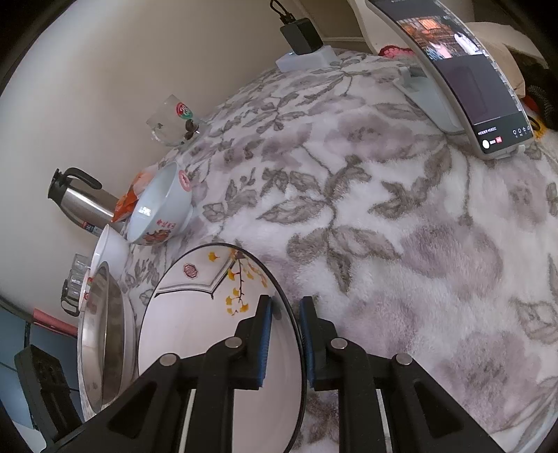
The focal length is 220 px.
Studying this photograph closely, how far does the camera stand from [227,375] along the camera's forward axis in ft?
0.20

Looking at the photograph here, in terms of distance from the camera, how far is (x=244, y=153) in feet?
0.78

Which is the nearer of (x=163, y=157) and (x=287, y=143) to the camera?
(x=287, y=143)

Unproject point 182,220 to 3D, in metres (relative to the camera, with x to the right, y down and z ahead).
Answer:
(-0.114, -0.029, 0.224)

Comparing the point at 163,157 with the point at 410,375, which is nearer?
the point at 410,375

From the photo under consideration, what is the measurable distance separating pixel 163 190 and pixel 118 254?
7.37 inches

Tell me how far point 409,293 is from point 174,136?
45.0cm

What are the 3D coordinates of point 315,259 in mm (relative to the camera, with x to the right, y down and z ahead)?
(21, 9, 136)

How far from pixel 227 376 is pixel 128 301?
0.28m

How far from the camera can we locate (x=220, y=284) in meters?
0.17

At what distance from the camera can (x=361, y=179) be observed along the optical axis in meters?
0.14

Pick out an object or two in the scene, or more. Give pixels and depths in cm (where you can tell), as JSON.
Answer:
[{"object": "stand", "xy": [431, 103], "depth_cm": 12.7}, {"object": "plate", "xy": [195, 330], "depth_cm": 16.7}, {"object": "glass mug", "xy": [173, 120]}, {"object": "charger", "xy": [301, 33]}, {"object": "steel thermos", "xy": [81, 200]}]

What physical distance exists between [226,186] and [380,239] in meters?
0.17

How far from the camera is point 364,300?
109 millimetres

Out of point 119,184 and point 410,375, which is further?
point 119,184

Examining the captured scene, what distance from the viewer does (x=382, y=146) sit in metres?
0.14

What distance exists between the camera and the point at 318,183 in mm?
160

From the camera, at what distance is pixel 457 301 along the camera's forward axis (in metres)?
0.08
